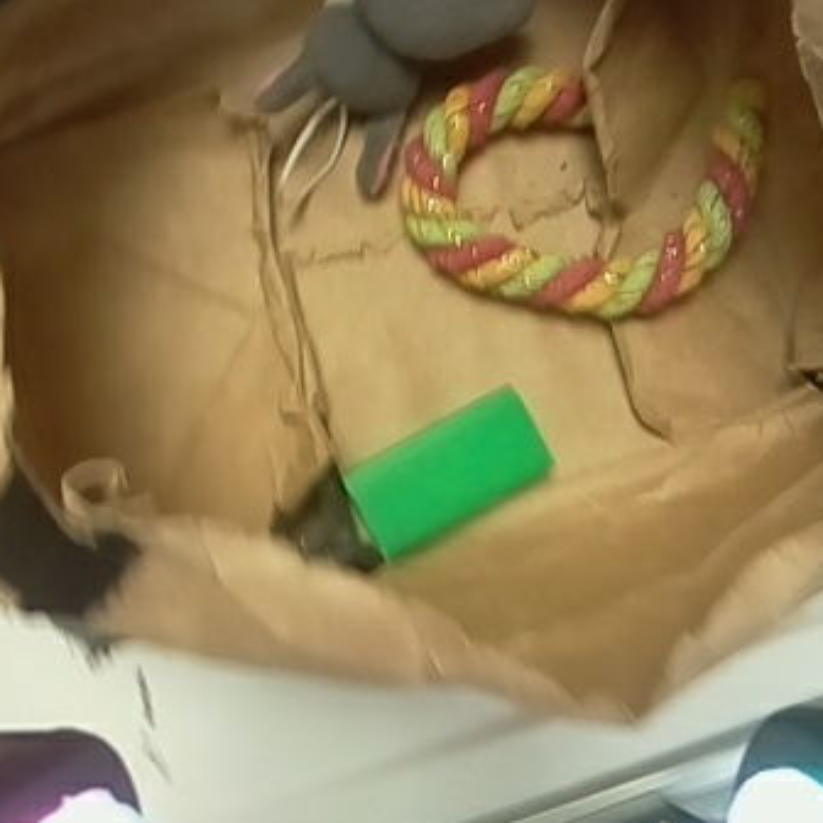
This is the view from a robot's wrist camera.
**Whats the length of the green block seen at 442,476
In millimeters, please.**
Around 61mm

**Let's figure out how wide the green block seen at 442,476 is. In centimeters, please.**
Around 3.1cm

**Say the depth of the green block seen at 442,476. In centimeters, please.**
Around 25.1cm

